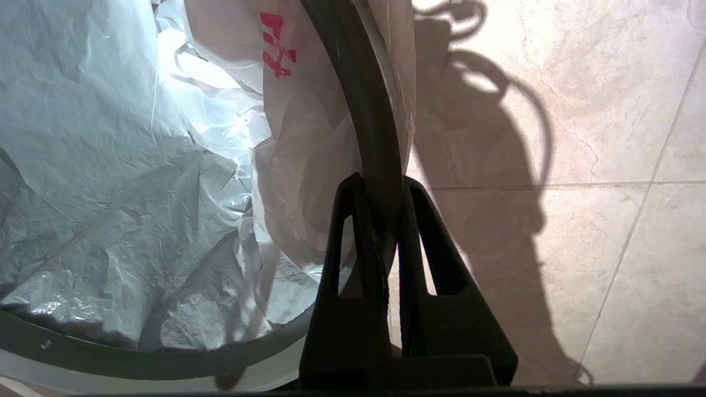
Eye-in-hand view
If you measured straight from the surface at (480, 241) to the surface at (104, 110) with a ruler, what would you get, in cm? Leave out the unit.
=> 41.4
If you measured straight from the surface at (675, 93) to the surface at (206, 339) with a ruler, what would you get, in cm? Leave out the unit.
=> 45.3
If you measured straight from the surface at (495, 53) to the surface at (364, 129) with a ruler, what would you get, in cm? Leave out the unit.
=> 29.4
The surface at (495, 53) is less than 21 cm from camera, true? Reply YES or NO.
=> NO.
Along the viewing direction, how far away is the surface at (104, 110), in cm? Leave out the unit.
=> 19.9
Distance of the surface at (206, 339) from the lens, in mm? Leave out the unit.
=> 188
